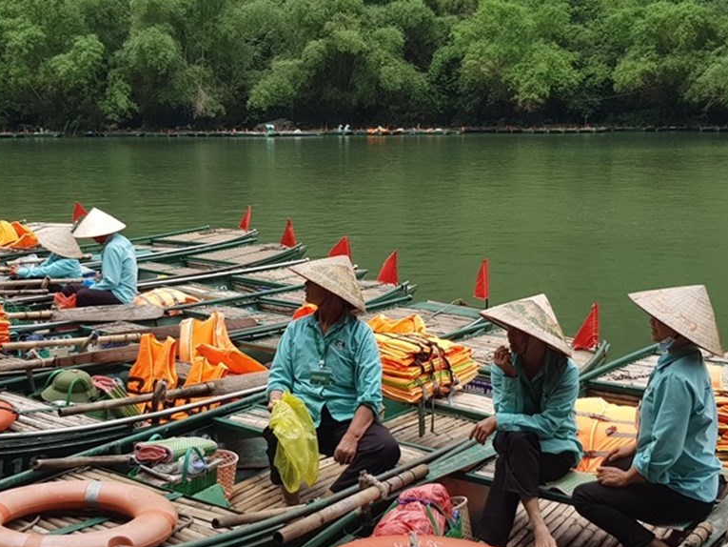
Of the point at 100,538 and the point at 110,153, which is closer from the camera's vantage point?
the point at 100,538

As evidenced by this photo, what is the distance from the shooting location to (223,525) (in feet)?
14.0

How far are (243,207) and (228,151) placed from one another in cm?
1866

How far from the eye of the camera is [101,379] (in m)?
6.97

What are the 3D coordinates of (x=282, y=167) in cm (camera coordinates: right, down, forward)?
(-295, -382, 3271)

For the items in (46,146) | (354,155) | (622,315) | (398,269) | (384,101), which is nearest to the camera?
(622,315)

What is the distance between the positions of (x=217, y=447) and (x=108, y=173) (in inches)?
1017

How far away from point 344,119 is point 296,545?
49.4m

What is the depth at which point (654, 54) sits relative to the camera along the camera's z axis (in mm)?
44984

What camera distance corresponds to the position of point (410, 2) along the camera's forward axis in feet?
168

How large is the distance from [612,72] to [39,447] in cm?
4527

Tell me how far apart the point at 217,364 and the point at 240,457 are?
1146 mm

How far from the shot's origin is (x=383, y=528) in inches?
164

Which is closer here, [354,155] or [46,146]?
[354,155]

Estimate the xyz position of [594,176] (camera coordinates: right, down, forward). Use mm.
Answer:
(7003, -2938, 27769)

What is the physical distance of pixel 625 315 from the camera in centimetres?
1242

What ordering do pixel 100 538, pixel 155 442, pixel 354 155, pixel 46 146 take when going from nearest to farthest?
pixel 100 538, pixel 155 442, pixel 354 155, pixel 46 146

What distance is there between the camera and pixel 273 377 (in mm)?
4965

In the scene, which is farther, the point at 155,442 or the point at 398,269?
the point at 398,269

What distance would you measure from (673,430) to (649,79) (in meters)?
44.6

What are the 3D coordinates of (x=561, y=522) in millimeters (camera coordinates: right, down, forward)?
(1006, 1265, 4636)

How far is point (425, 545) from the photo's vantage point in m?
3.93

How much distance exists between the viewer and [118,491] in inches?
179
